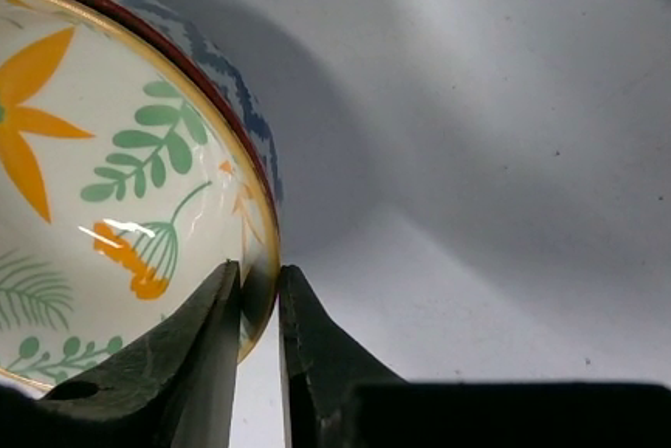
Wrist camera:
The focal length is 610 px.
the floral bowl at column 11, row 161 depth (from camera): 18.8 cm
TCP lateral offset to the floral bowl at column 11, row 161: left 7.9 cm
